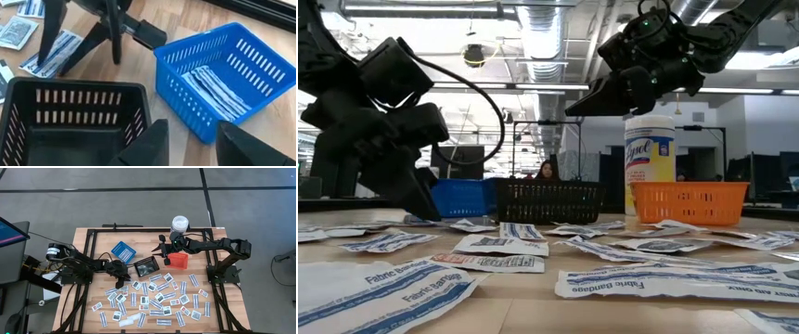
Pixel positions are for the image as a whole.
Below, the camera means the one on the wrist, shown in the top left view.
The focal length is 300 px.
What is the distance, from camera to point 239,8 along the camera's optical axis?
20.93 inches

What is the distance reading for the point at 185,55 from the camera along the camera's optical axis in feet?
1.17

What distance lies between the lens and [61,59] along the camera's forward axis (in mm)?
350

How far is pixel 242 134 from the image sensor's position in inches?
3.55

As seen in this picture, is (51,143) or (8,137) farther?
(51,143)

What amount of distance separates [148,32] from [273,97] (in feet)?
0.48

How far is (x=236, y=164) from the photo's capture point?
82mm

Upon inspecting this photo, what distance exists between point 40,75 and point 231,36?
246 mm

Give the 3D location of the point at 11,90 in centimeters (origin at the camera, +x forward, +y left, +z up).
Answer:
(24.0, 10.7, -0.5)

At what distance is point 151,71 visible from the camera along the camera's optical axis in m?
0.37

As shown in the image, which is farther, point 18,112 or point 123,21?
point 123,21

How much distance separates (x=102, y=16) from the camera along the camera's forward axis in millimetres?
309

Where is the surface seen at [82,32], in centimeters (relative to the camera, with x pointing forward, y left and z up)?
(39.3, 8.4, 6.5)

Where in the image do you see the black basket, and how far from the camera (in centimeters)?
(68,130), 28.7 centimeters

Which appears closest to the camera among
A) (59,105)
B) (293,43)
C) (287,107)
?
(59,105)

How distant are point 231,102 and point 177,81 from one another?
0.10 meters

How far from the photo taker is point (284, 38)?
0.51 m
